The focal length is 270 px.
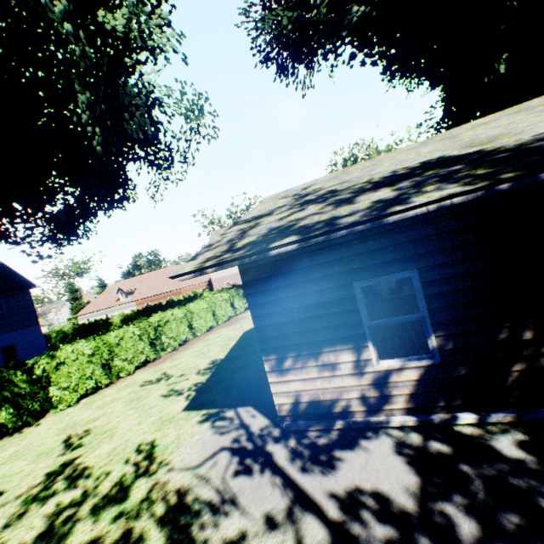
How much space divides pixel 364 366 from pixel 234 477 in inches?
116

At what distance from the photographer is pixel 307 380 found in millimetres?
5277

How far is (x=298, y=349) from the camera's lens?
17.3 ft

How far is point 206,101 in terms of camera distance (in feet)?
61.6

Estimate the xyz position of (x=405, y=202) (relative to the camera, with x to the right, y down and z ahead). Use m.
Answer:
(1.66, -0.86, 3.39)

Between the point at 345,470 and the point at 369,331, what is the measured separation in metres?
2.18

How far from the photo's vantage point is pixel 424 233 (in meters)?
4.35

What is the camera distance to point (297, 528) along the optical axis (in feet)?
11.5

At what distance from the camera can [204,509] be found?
416 centimetres

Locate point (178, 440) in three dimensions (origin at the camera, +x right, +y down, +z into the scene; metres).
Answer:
(-2.14, 3.87, 6.25)

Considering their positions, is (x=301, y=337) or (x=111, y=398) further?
(x=111, y=398)

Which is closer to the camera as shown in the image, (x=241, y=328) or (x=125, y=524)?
(x=125, y=524)

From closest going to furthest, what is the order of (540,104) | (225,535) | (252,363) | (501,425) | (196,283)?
(225,535) → (501,425) → (540,104) → (252,363) → (196,283)

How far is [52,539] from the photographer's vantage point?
438 cm

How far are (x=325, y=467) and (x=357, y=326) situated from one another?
2.30 m

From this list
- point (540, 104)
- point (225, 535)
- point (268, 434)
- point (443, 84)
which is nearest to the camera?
point (225, 535)

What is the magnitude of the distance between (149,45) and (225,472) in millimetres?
13438

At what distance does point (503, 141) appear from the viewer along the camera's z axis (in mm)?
4441

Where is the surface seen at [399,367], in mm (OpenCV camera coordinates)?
(2197, 1653, 4703)

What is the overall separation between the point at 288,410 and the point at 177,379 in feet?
21.6

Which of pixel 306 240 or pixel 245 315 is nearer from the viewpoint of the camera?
pixel 306 240

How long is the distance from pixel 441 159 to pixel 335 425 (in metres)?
5.28

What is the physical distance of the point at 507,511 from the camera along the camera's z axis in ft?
10.0
